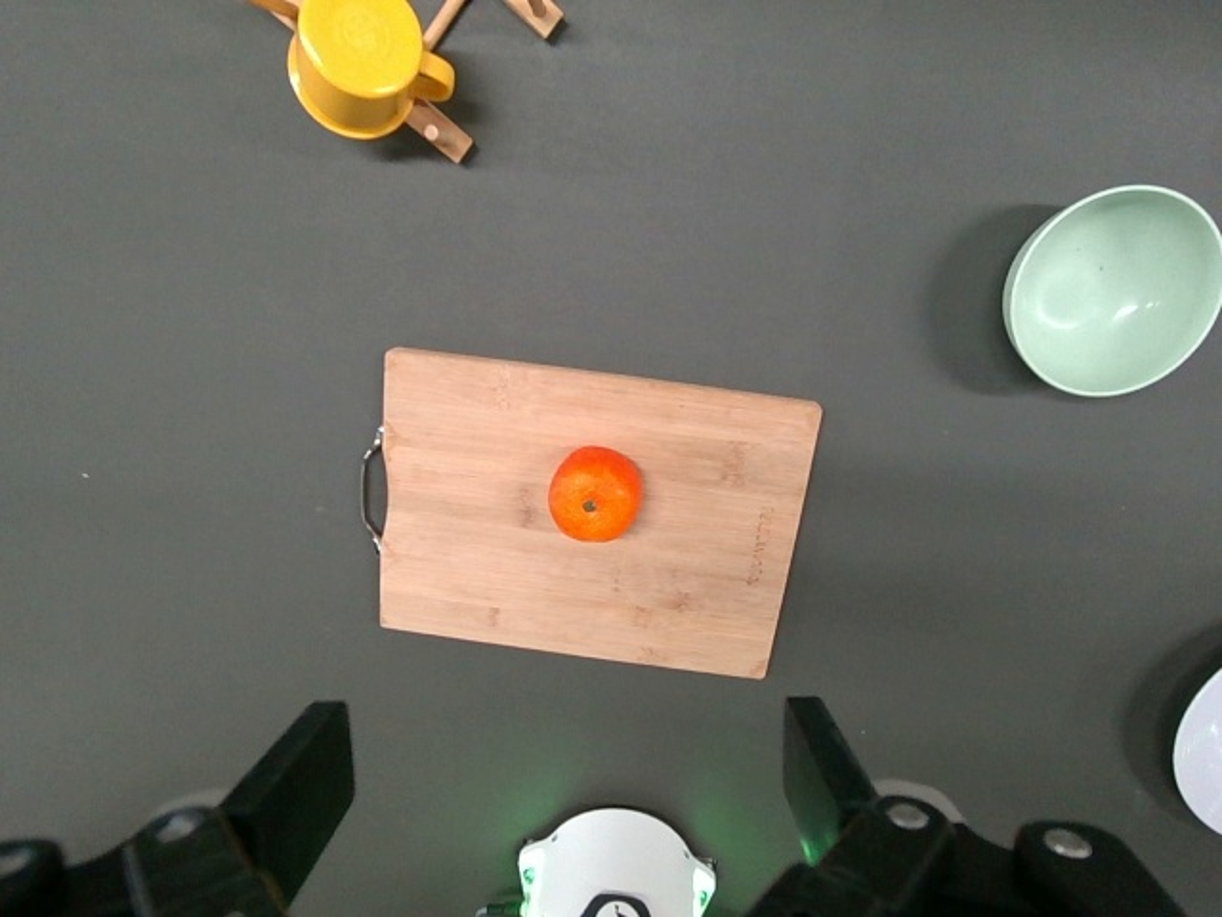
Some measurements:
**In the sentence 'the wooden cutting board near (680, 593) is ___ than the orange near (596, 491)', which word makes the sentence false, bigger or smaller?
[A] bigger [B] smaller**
[B] smaller

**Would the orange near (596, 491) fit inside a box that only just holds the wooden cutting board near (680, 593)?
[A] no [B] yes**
[B] yes

